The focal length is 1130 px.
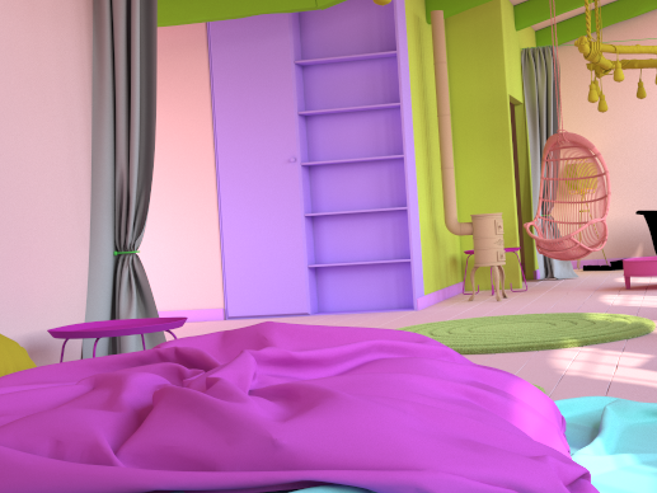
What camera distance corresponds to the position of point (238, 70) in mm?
10521

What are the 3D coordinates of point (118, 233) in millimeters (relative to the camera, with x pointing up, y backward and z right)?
(72, -5919, -1072)

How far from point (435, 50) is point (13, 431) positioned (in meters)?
8.49

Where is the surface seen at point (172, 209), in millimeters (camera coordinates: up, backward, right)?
(359, -10793, -1464)

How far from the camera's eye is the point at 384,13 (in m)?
10.3

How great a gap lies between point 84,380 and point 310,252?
7.16 meters

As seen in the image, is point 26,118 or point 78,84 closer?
point 26,118

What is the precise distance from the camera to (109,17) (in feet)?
19.2

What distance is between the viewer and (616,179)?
1480 cm

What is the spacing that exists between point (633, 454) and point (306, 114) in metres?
7.29

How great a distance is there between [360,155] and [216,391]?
25.5ft

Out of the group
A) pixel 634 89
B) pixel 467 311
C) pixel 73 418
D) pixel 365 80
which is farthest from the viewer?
pixel 634 89

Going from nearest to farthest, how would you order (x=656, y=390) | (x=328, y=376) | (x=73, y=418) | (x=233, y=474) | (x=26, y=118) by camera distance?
1. (x=233, y=474)
2. (x=73, y=418)
3. (x=328, y=376)
4. (x=656, y=390)
5. (x=26, y=118)

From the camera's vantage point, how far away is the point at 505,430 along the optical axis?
303cm

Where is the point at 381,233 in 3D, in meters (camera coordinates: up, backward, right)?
(0.12, -10.43, 0.50)

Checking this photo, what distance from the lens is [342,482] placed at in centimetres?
251

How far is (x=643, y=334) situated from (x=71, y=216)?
11.7 feet

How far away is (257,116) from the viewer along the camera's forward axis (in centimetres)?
1048

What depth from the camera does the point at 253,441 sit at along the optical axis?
8.52 feet

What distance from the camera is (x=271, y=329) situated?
155 inches

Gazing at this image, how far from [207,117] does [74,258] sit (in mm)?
5187

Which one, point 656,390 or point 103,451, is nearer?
point 103,451

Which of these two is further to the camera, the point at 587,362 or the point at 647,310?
the point at 647,310
